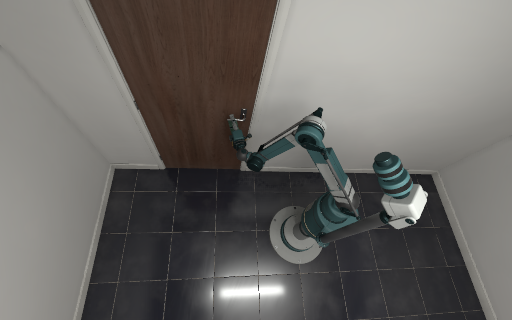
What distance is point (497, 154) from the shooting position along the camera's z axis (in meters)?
2.327

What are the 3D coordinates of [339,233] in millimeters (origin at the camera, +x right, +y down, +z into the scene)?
(435, 383, 1263)

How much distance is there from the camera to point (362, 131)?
6.738 ft

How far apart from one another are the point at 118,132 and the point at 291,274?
195.8 centimetres

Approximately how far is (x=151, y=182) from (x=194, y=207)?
0.514m

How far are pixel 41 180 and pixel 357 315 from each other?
8.818ft

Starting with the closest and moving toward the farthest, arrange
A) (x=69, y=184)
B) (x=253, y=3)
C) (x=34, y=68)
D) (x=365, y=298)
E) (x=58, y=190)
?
(x=253, y=3), (x=34, y=68), (x=58, y=190), (x=69, y=184), (x=365, y=298)

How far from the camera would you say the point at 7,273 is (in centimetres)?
124.8

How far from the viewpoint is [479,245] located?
246.6cm

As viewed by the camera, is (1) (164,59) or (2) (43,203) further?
(2) (43,203)

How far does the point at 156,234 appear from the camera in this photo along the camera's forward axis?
2.266 metres

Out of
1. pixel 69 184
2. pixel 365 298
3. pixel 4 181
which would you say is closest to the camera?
pixel 4 181

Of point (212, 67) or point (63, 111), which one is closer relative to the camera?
point (212, 67)

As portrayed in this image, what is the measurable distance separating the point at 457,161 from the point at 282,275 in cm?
231.5

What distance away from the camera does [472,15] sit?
114.3cm

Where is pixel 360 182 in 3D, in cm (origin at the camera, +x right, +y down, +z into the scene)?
(122.0, 26.3, 283.1)

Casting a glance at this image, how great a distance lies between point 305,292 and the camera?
2.239 meters

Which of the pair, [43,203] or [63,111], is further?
[63,111]

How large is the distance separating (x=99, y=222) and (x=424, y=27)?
272.6 centimetres

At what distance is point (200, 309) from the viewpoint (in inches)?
81.22

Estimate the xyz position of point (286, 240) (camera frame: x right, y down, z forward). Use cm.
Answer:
(28.6, 75.4, 227.1)

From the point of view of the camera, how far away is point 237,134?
5.218ft

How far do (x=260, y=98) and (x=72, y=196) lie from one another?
5.087ft
